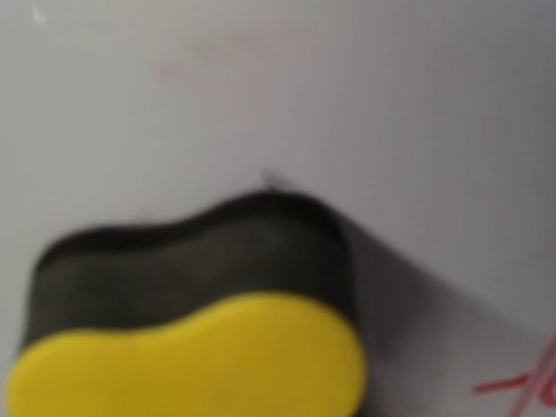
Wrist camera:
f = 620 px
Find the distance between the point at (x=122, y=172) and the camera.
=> around 6.6 cm
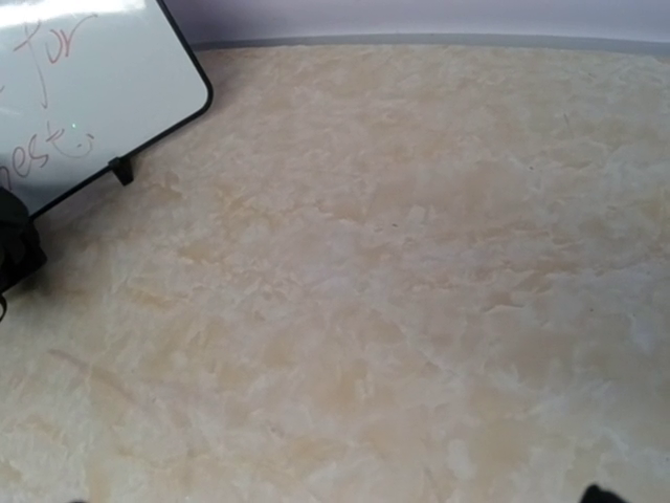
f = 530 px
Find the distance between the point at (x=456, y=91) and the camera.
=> around 46.6 cm
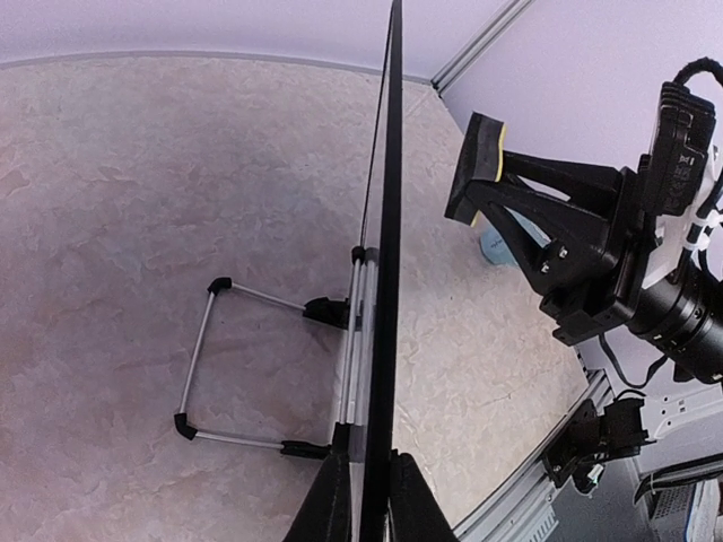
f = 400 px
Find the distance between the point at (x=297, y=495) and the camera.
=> around 32.6 cm
